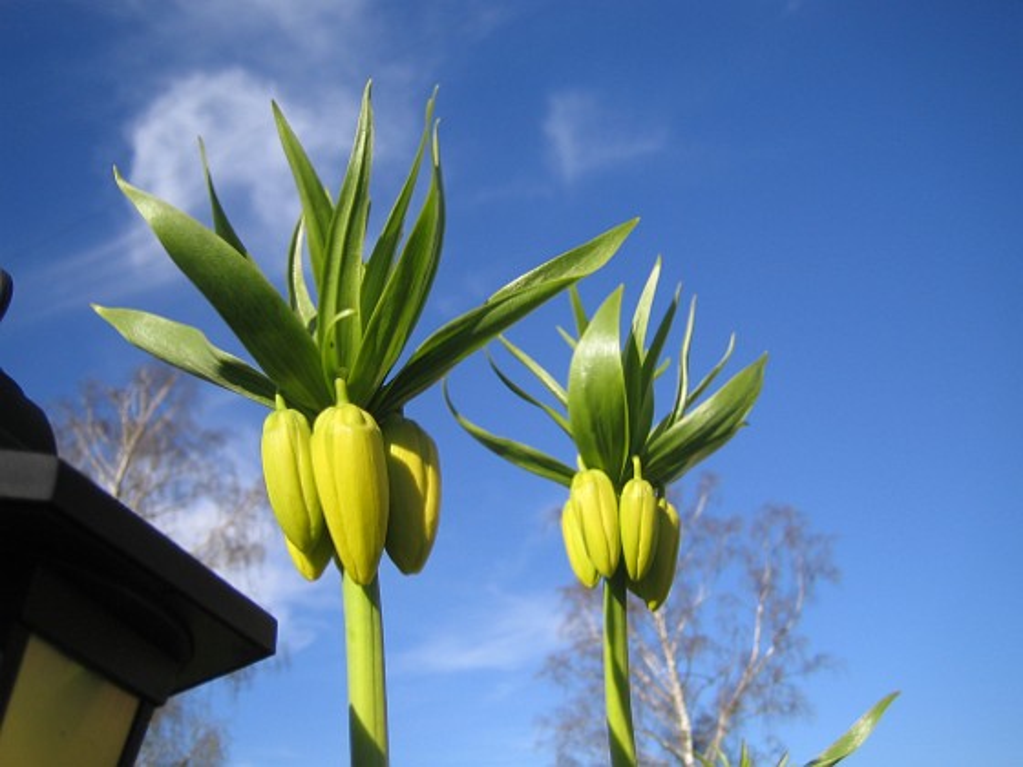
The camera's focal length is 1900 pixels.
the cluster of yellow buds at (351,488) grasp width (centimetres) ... 5.0
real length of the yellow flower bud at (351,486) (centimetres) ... 5.4
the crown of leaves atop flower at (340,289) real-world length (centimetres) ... 14.8
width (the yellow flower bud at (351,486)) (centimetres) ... 1.8
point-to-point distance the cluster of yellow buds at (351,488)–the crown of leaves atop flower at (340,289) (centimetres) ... 7.0
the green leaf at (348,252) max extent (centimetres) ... 8.6
